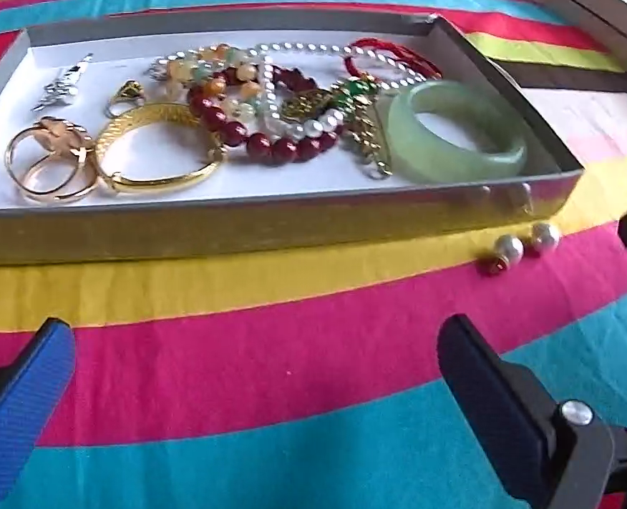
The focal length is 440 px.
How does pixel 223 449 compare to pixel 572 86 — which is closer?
pixel 223 449

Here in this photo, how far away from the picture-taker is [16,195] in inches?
6.45

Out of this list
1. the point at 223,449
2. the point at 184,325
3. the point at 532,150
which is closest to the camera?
the point at 223,449

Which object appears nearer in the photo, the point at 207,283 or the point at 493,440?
the point at 493,440

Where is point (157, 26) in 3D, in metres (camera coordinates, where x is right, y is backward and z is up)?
(-0.097, -0.239, 0.143)

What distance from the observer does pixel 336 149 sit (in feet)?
0.694

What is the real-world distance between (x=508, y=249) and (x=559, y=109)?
18.4 centimetres

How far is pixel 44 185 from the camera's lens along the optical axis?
17.0cm

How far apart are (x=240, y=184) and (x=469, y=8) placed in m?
0.374

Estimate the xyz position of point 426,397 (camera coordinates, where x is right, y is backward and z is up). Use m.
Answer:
(0.039, -0.142, -0.049)

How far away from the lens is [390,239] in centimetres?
18.2

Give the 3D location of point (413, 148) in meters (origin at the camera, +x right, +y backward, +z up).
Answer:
(0.048, -0.202, 0.049)

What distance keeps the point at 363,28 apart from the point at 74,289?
24.6 centimetres

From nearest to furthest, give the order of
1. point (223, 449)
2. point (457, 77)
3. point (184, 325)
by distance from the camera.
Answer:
point (223, 449), point (184, 325), point (457, 77)

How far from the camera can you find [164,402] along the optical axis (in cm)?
12.9

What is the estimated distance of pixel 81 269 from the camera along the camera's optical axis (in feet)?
0.498

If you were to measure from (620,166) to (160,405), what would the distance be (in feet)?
1.009

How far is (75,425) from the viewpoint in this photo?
117mm

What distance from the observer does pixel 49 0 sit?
0.317m

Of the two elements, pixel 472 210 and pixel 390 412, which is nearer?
pixel 390 412

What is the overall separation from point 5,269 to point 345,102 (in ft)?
0.568

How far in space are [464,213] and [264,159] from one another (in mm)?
93

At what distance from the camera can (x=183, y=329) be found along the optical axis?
0.476ft
